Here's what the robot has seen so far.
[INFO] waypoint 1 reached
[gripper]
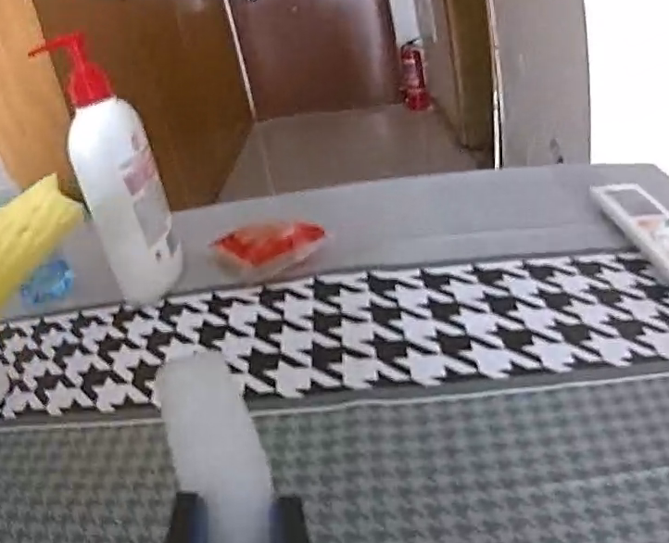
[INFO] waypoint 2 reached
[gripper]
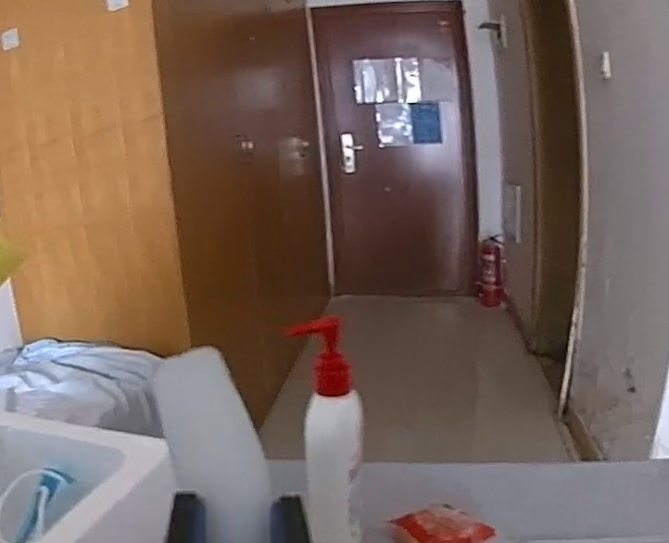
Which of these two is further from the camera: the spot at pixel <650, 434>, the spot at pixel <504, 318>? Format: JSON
{"result": "spot at pixel <504, 318>"}
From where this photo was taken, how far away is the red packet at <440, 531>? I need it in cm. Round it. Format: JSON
{"result_cm": 42}
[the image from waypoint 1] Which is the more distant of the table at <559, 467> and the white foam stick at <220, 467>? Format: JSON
{"result": "table"}
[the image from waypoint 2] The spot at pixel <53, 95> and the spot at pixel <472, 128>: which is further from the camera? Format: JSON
{"result": "spot at pixel <472, 128>"}
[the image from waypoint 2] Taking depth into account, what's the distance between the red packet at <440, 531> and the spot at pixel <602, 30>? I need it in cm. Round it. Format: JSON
{"result_cm": 170}
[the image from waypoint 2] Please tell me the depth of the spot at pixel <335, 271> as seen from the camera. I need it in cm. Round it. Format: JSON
{"result_cm": 402}
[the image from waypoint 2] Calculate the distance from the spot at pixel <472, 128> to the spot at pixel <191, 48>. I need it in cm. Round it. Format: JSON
{"result_cm": 253}
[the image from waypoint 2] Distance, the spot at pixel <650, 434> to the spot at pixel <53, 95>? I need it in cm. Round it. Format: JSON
{"result_cm": 185}
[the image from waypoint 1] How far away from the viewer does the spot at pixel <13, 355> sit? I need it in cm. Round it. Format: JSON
{"result_cm": 36}
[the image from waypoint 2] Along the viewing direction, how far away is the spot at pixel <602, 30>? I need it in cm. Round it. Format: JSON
{"result_cm": 155}
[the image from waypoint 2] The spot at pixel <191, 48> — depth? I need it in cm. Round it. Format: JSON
{"result_cm": 157}
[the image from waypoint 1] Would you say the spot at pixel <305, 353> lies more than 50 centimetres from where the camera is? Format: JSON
{"result": false}
